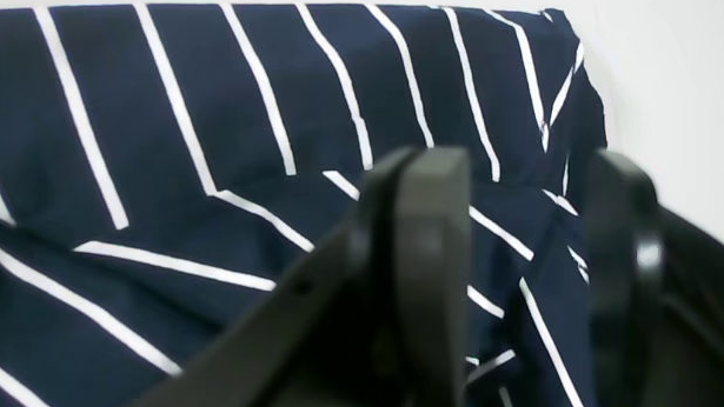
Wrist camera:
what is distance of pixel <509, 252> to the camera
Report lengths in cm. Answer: 23.8 cm
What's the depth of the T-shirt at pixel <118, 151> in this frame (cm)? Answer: 22.6 cm
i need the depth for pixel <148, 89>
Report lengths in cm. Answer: 23.1 cm
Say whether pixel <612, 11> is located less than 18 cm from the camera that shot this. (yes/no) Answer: no
